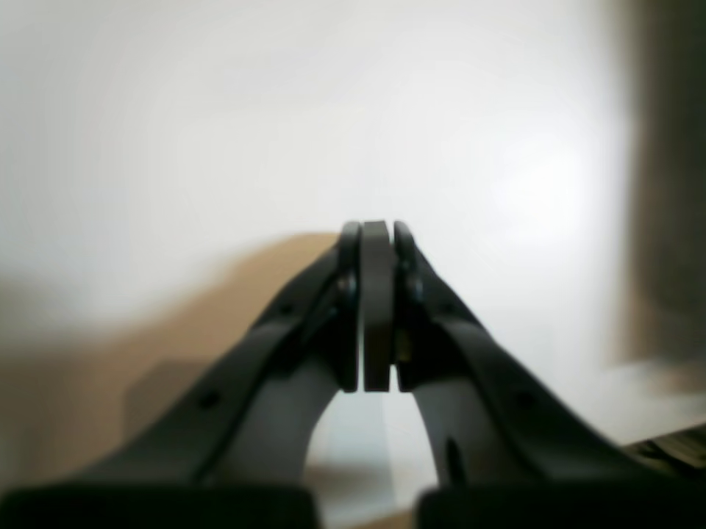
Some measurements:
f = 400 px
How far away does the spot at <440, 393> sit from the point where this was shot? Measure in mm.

Close to 82mm.

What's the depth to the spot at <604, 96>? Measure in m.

Roughly 0.126m from the viewpoint.

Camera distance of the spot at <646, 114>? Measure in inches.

I'd say 5.0in.

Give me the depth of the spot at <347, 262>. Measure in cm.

9.7cm or so.

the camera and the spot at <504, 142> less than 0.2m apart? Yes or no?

Yes

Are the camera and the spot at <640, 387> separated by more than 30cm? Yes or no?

No

